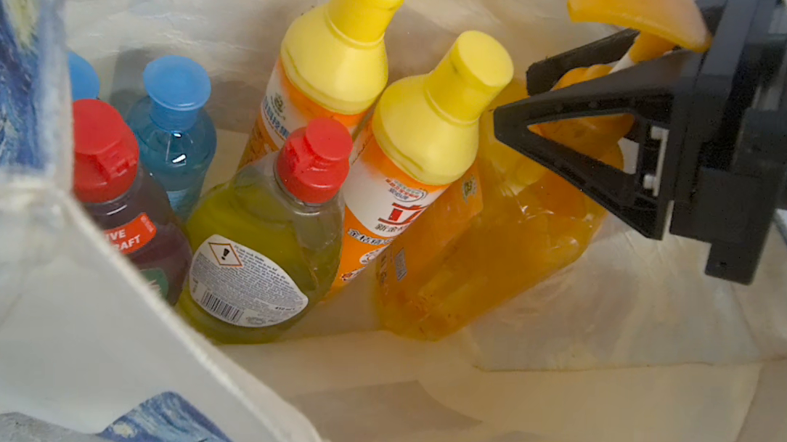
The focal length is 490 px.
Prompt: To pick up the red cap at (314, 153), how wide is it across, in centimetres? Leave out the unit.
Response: 2.9

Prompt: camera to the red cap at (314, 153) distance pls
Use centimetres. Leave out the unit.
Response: 19.6

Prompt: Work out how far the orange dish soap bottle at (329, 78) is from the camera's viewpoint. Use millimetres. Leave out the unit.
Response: 222

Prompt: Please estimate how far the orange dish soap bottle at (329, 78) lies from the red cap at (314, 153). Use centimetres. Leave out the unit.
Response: 4.4

